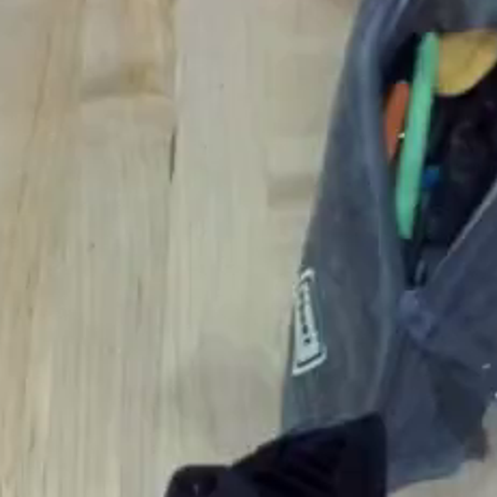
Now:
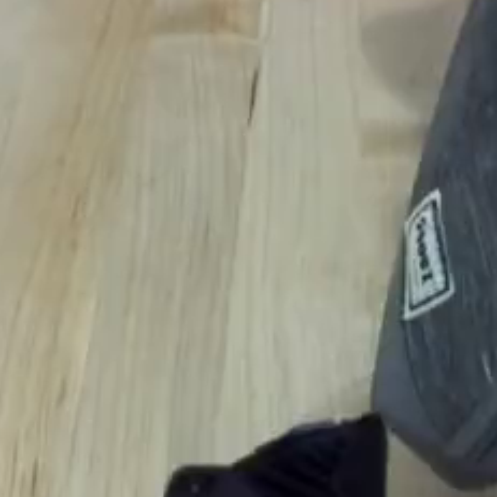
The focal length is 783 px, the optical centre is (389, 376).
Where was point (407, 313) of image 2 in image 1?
[295, 369]
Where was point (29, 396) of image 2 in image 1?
[5, 446]
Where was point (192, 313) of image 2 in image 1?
[132, 363]
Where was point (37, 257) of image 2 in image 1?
[1, 323]
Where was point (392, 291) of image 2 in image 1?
[291, 340]
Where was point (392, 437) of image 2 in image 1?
hidden
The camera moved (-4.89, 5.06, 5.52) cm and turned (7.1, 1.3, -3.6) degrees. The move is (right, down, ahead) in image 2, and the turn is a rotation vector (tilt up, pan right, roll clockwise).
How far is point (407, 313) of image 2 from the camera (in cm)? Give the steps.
Match in image 1: (295, 369)
Lens distortion: small
With the camera's turn undone = (295, 369) rotated by (-7.1, -1.3, 3.6) degrees = (274, 460)
Shift in y = 460 - 313 = 147 px
Pixels from centre = 460 - 376 = 84 px
Depth = (focal length * move down - pixels from centre * move ahead) / shift = (783 * 5.06 - 84 * 5.52) / 147 = (3961.98 - 463.68) / 147 = 3498.3 / 147 = 23.8 cm
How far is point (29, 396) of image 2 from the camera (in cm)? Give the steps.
Match in image 1: (5, 446)
Lens distortion: small
With the camera's turn undone = (5, 446) rotated by (-7.1, -1.3, 3.6) degrees = (-31, 521)
Shift in y = 521 - 396 = 125 px
Pixels from centre = 521 - 376 = 145 px
Depth = (focal length * move down - pixels from centre * move ahead) / shift = (783 * 5.06 - 145 * 5.52) / 125 = (3961.98 - 800.4) / 125 = 3161.58 / 125 = 25.3 cm
